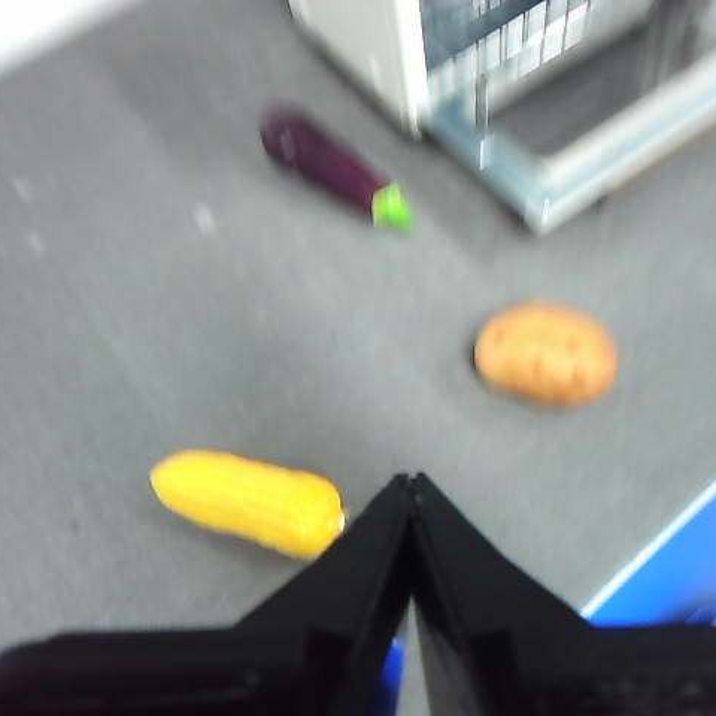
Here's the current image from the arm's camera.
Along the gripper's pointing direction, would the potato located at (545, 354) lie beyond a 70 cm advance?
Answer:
Nope.
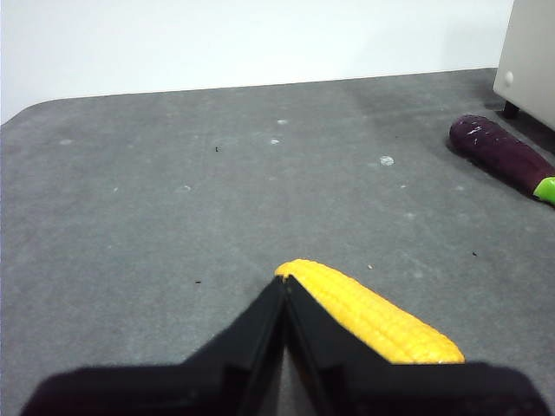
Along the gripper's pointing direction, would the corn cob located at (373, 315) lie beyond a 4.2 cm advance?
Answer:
Yep.
